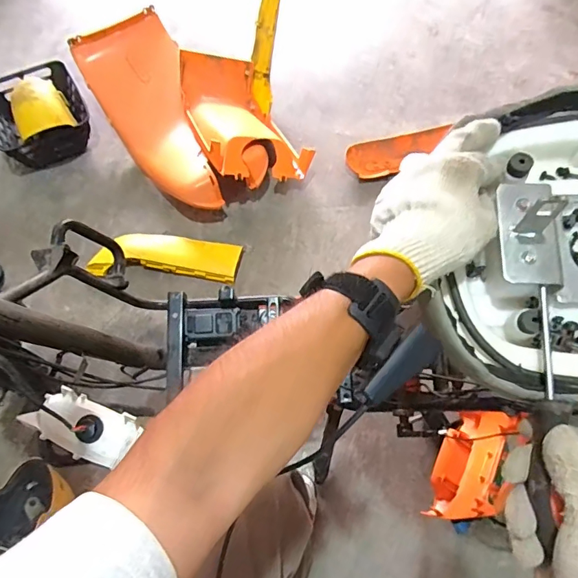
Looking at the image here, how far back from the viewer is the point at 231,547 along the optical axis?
0.423 metres

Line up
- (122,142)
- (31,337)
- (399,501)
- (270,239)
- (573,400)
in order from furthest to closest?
(122,142)
(270,239)
(399,501)
(31,337)
(573,400)

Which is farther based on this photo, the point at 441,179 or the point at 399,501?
the point at 399,501

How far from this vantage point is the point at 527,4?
171.3 centimetres

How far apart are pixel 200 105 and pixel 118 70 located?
0.835 feet

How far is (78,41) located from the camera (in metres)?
1.299

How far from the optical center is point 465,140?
0.395 m

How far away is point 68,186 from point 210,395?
49.55 inches

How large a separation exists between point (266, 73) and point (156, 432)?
1374mm

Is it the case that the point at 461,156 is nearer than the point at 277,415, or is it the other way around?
the point at 277,415

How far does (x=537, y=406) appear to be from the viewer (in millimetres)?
342

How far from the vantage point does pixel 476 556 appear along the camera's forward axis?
83.5 centimetres

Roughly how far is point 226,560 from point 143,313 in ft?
2.539

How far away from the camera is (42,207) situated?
126.6 centimetres

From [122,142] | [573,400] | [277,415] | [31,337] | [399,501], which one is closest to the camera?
[277,415]

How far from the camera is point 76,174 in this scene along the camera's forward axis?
1.323 meters

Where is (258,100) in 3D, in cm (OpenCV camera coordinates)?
(-9.6, -56.3, 142.8)

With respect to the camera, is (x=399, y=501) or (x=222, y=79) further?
(x=222, y=79)

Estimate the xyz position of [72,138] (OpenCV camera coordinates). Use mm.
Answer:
(-619, -422, 1309)

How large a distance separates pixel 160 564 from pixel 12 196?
4.380 feet

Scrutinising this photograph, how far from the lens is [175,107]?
1.330 m

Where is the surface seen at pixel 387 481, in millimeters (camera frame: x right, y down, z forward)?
(202, 400, 900)

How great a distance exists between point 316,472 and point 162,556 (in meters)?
0.750
